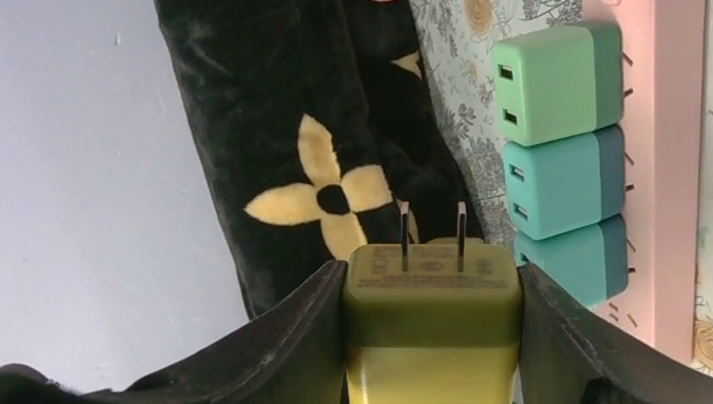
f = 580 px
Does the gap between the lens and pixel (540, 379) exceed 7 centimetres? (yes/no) yes
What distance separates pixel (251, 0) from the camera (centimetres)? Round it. 50 centimetres
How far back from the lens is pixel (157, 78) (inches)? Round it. 30 inches
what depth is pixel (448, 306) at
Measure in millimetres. 124 millimetres
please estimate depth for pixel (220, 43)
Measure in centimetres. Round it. 52 centimetres
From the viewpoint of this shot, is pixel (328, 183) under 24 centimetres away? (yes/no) no
